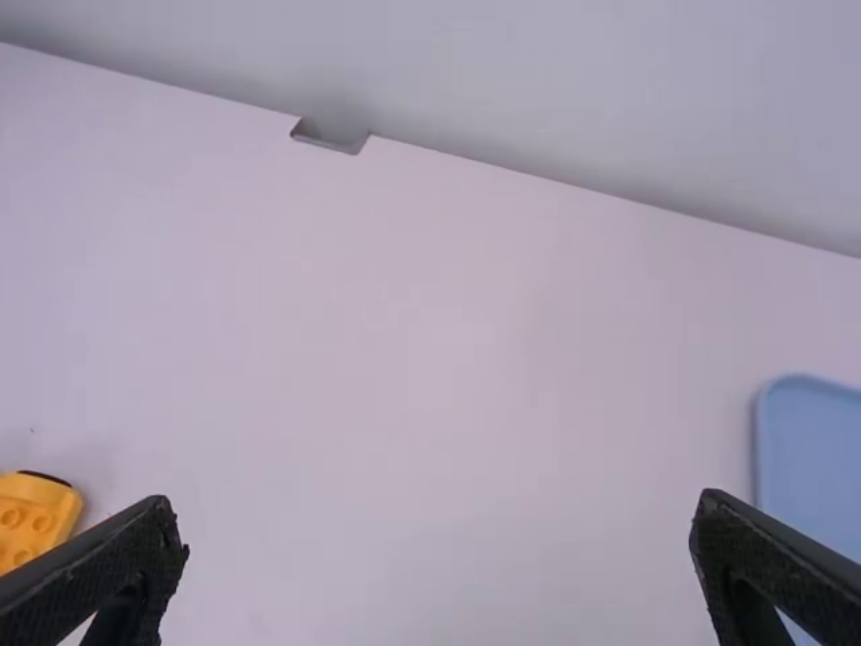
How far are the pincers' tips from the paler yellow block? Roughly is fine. 0.26 m
